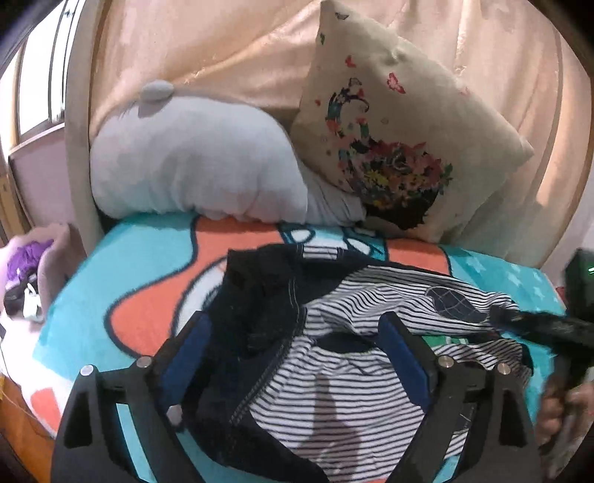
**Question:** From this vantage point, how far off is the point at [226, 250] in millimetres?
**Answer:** 290mm.

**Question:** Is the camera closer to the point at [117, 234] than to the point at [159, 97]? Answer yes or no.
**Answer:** No.

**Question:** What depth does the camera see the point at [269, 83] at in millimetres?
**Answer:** 280mm.

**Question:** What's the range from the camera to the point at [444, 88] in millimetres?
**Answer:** 171mm.

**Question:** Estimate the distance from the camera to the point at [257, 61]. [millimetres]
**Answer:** 262mm.

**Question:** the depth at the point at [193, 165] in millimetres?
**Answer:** 238mm.

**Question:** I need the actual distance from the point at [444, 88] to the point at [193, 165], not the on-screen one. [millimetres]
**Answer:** 312mm.

